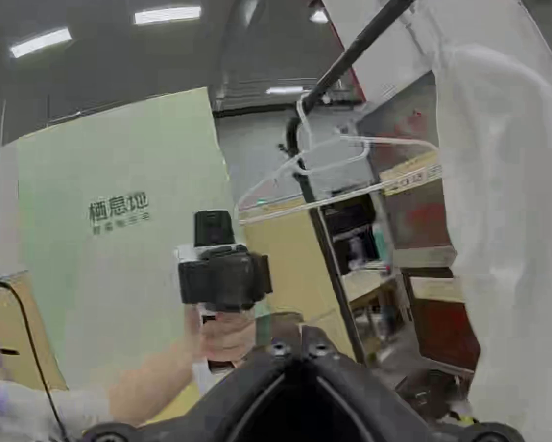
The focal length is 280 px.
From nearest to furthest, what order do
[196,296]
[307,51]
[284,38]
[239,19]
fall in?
[196,296] < [239,19] < [284,38] < [307,51]

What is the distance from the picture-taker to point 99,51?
13.110 ft

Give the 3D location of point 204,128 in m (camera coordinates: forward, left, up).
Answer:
(1.380, 0.384, 0.482)

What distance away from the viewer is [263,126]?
545.8 cm

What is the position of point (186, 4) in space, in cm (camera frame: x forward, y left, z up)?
(377.8, 167.5, 377.8)

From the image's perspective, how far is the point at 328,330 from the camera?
144.0 cm

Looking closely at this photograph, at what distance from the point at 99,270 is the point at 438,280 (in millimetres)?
1582

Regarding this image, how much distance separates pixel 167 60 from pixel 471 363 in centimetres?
639.6

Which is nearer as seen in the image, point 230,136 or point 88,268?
point 88,268

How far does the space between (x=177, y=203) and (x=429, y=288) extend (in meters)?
1.293

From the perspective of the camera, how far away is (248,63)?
531.8 cm

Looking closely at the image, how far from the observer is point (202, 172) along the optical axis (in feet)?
4.412

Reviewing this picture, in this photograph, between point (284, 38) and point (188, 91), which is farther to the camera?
point (284, 38)

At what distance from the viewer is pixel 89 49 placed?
3818 millimetres

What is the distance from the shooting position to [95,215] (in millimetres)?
1168

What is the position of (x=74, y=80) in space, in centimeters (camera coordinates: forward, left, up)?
(416.8, 410.2, 271.5)

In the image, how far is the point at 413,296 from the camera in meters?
1.307

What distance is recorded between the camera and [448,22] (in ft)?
2.880

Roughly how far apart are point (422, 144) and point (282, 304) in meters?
1.010

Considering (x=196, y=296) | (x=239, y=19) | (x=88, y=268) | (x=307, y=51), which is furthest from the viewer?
(x=307, y=51)

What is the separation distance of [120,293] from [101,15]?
4857mm

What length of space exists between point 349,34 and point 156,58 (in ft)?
15.927

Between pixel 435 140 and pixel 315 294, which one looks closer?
pixel 435 140
